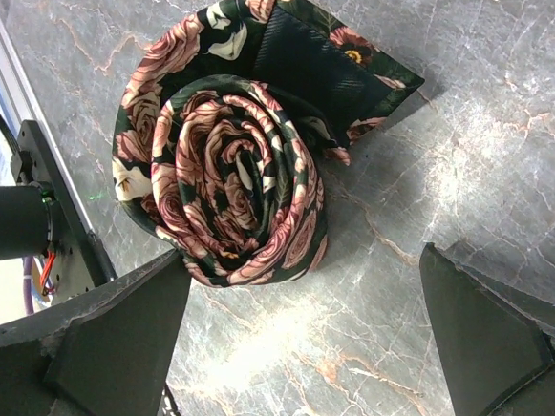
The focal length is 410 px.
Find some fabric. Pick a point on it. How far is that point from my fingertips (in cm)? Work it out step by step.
Where the fingertips would meet: at (303, 256), depth ≈ 15.0 cm
Fabric: at (264, 87), depth ≈ 14.9 cm
Ahead = object depth − fingertip depth = 14.9 − 15.0 = -0.1 cm
Right of the fingertips ≈ -1.4 cm
Down from the fingertips ≈ -6.1 cm
Straight-line distance = √(ahead² + right² + down²) = √((-0.1)² + (-1.4)² + (-6.1)²) = 6.3 cm
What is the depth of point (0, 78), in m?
0.449
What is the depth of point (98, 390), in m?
0.085
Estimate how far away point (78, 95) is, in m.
0.338
